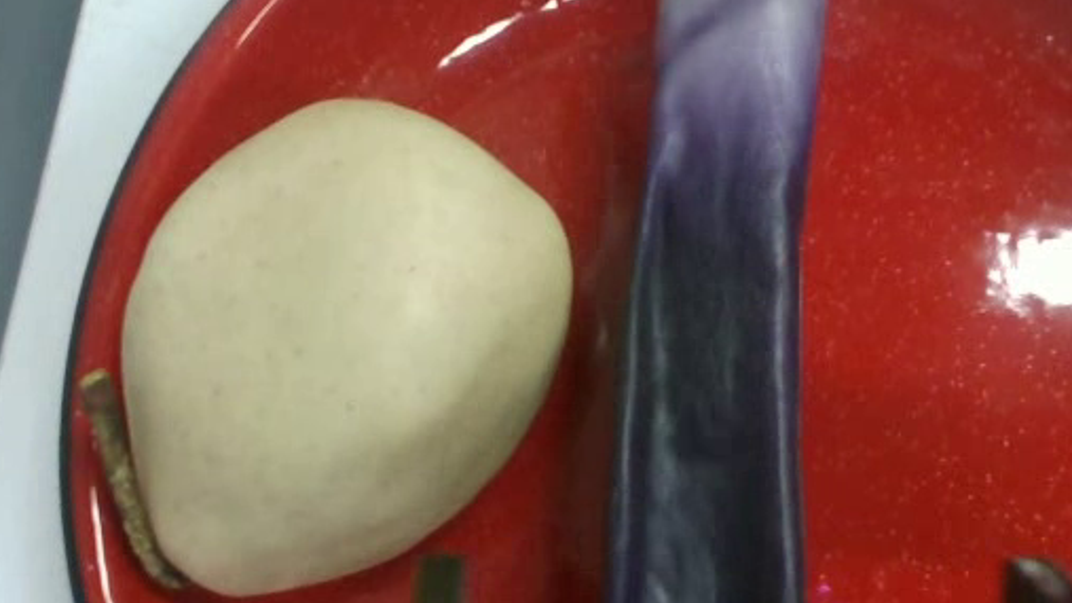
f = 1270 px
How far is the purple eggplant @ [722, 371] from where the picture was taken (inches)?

About 8.7 inches

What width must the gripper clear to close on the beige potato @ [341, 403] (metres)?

About 0.087 metres

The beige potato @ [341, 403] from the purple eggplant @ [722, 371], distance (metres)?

About 0.066 metres

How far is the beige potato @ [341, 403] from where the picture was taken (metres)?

About 0.201 metres

